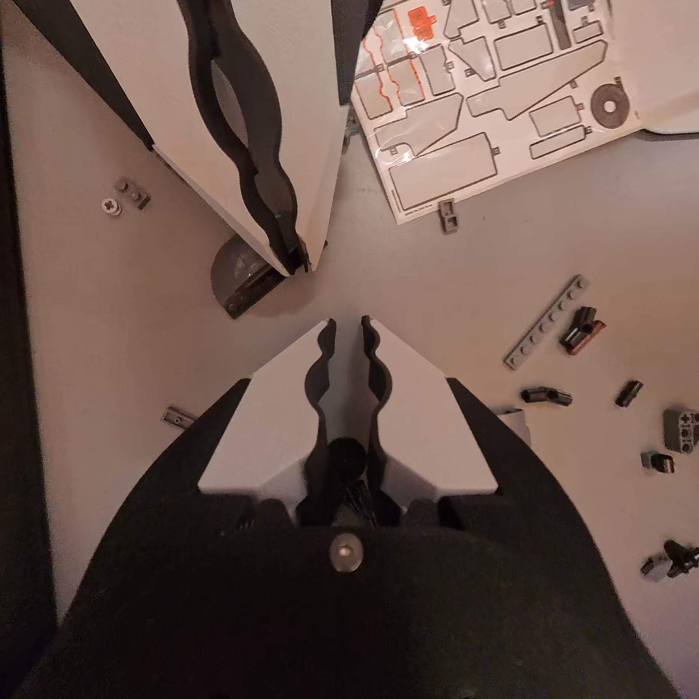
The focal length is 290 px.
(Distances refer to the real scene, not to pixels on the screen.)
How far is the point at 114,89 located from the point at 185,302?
0.297ft

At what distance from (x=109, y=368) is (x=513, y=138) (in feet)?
0.821

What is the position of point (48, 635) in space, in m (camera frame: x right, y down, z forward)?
(-0.150, 0.143, 0.146)

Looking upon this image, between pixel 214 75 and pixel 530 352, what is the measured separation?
0.223m

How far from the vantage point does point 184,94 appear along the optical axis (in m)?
0.084

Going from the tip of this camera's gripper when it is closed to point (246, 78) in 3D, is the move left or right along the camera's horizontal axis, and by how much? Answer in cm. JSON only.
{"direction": "left", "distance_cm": 5.4}

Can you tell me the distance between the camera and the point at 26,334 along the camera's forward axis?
0.151m

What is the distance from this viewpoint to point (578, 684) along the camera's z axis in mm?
37

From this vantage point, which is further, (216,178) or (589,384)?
(589,384)

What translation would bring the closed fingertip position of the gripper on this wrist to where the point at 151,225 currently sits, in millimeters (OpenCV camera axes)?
(-105, -50, 2)

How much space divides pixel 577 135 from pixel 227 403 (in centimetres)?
22.4

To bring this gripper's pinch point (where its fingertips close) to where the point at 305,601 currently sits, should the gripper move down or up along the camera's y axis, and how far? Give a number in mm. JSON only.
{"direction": "down", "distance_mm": 53}

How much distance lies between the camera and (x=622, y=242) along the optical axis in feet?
0.545

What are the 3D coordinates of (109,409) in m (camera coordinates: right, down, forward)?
(-0.125, 0.031, 0.153)

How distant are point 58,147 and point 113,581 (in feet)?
0.683

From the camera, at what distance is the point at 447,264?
0.162 metres

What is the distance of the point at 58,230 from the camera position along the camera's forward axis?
152mm

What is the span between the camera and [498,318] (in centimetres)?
16.3

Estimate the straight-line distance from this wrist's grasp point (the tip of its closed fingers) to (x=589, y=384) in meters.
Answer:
0.140

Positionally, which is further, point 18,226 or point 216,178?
point 18,226

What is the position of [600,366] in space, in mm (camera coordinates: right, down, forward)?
(142, 9, 166)

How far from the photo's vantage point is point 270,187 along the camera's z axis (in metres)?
0.157

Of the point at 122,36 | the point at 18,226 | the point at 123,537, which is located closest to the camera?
the point at 123,537

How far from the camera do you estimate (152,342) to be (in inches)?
6.09

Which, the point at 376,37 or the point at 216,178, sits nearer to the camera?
the point at 216,178

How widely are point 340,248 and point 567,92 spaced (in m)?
0.152

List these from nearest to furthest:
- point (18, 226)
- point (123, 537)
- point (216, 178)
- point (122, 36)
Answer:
point (123, 537) < point (122, 36) < point (216, 178) < point (18, 226)
